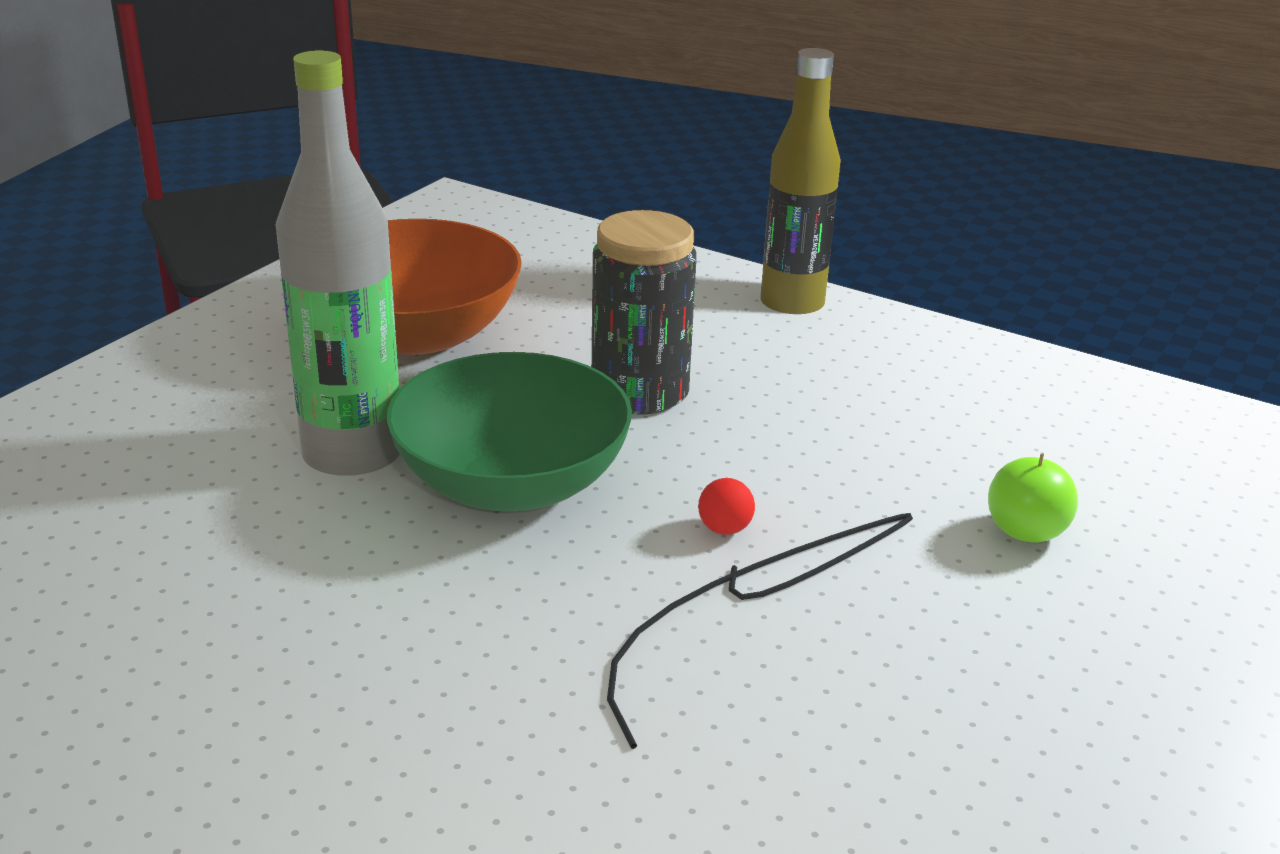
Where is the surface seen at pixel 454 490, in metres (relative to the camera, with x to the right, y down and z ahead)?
(-0.126, 0.043, 0.971)

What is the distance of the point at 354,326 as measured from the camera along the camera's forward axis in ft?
3.254

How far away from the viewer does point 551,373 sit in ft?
3.601

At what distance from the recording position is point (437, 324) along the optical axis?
114.8cm

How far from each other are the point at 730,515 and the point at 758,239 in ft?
9.177

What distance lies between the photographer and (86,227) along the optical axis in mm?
3651

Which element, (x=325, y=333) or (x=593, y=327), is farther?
(x=593, y=327)

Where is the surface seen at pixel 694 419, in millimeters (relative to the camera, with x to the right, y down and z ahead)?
(43, -6, 1135)

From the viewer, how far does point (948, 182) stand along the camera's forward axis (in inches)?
160.97

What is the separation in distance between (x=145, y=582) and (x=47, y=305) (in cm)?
258.9

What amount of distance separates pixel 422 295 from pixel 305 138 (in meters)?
0.352

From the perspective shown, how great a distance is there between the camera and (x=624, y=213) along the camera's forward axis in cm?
111.5

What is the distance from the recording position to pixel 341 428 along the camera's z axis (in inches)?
40.60

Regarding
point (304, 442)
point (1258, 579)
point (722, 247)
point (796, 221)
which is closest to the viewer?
point (1258, 579)

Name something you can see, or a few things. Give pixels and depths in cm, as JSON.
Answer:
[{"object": "bottle", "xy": [802, 195], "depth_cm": 123.7}, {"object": "jar", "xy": [644, 306], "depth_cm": 108.2}]

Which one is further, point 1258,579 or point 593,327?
point 593,327

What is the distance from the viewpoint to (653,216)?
1.112m

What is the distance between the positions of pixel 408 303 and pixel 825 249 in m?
0.377
